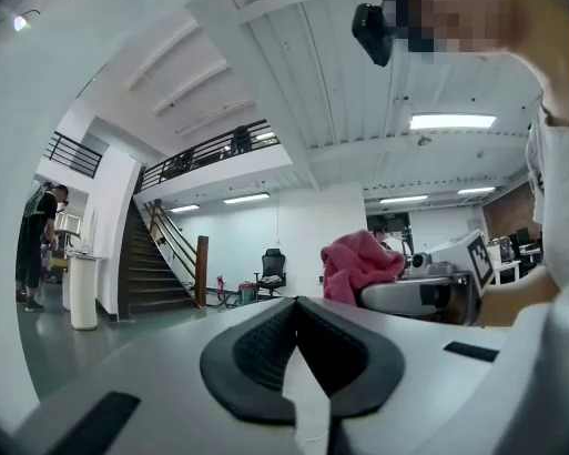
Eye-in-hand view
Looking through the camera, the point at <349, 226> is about 121.4 in away.
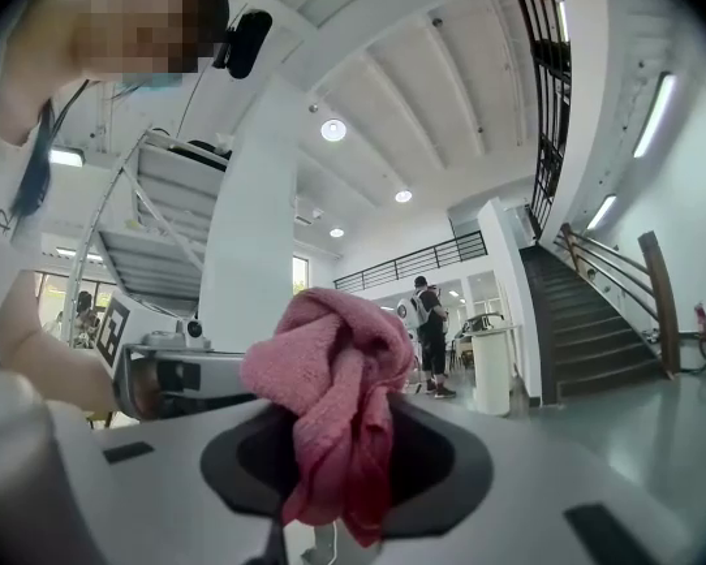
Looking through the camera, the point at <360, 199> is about 234.0 in away.
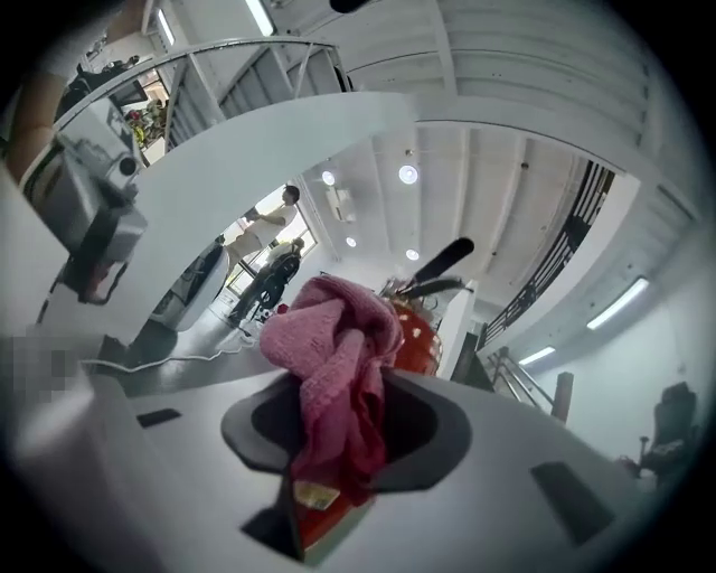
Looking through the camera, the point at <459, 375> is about 56.0 in away.
